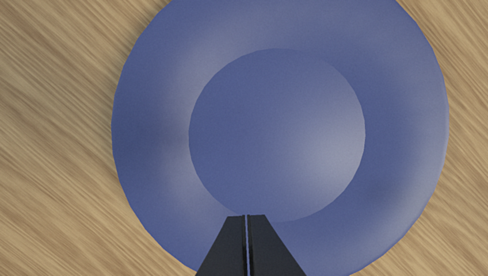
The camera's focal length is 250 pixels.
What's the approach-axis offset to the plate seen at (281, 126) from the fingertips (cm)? 7.6 cm
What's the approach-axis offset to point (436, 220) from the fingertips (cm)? 7.6 cm
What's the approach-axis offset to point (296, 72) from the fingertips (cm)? 7.6 cm
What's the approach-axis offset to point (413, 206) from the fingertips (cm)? 5.9 cm
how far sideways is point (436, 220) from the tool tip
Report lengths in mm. 150 mm to the right
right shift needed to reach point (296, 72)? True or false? true
